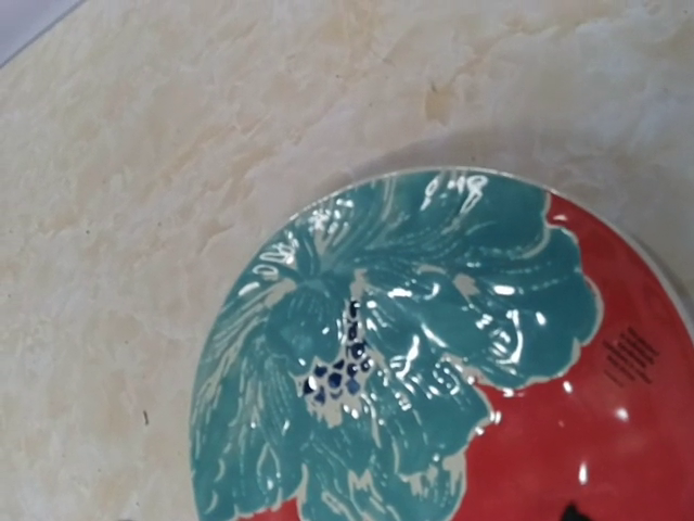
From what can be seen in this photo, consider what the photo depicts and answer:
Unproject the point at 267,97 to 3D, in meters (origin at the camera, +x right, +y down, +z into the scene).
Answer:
(-0.042, -0.092, 0.303)

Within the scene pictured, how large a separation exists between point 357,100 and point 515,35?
0.084 m

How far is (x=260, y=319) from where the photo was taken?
249 mm

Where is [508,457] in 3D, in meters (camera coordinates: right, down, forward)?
(0.062, 0.073, 0.194)

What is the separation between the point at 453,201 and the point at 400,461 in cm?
10.6

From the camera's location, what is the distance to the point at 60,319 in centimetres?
34.8

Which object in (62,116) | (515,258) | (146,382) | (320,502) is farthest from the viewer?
(62,116)

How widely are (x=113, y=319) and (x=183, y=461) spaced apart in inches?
3.99

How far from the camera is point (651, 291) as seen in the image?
0.171 m

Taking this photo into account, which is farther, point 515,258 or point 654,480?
point 515,258

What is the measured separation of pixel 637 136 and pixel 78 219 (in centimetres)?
34.1

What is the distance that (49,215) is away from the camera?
1.251 ft

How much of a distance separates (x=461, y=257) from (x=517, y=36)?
112 mm

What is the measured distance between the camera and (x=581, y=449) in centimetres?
18.1

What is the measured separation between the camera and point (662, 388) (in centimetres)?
16.7

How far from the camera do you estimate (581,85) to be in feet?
0.729

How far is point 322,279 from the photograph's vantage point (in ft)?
0.794

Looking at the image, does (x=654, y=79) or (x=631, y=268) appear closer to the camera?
(x=631, y=268)

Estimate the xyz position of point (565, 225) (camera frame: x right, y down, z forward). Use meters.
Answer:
(0.081, -0.013, 0.191)

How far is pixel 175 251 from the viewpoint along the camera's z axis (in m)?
0.309

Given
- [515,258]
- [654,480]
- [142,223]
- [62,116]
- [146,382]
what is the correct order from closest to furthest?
[654,480], [515,258], [146,382], [142,223], [62,116]

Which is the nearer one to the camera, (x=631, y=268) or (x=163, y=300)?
(x=631, y=268)

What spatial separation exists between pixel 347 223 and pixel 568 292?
3.74 inches
